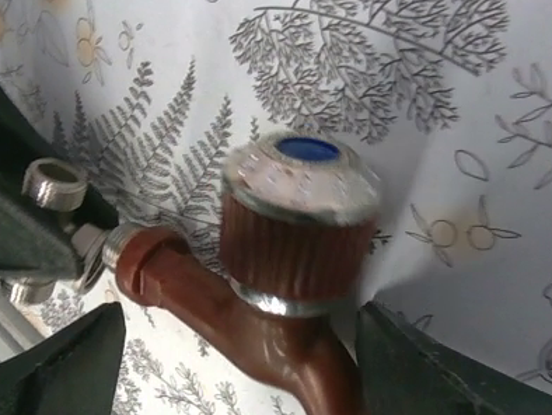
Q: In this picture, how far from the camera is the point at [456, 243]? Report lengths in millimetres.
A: About 132 mm
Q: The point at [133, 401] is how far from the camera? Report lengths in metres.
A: About 0.232 m
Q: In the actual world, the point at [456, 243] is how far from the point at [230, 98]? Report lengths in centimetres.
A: About 7.8 cm
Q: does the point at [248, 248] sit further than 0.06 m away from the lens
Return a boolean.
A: True
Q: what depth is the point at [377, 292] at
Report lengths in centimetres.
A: About 14.8 cm
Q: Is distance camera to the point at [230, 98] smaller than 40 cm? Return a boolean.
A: True
